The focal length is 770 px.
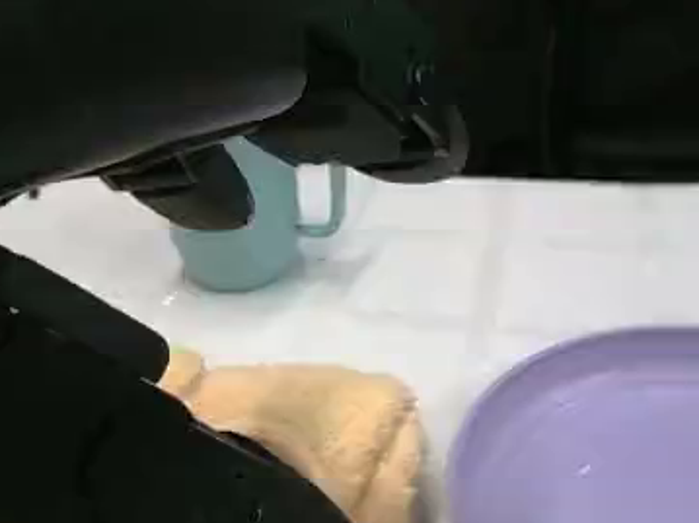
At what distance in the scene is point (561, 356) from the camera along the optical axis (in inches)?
12.81

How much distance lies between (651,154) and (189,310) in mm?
627

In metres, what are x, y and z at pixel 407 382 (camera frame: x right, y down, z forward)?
(0.027, 0.056, 0.353)

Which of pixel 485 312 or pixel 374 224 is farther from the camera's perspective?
pixel 374 224

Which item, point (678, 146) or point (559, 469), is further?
point (678, 146)

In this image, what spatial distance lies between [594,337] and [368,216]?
0.206 m

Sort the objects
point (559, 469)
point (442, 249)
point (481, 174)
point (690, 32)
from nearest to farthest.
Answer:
point (559, 469) < point (442, 249) < point (690, 32) < point (481, 174)

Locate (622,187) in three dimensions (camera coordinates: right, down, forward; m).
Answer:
(0.179, -0.049, 0.515)

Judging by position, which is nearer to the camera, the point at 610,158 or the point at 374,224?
the point at 374,224

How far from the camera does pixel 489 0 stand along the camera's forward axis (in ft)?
2.821

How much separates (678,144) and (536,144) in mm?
153

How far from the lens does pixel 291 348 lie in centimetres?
38.2

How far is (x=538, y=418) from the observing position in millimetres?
314

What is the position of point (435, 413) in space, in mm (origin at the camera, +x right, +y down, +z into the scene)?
(37, 67, 334)

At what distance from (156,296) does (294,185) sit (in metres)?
0.101

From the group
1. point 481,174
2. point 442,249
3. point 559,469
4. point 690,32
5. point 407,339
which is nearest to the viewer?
point 559,469

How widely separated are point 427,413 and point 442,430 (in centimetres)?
1.3

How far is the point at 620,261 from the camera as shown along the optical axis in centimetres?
43.2

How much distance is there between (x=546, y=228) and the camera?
473 mm

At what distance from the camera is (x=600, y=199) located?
502mm

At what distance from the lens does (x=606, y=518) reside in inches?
10.77

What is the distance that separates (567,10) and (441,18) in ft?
0.462

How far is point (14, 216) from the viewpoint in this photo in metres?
0.548
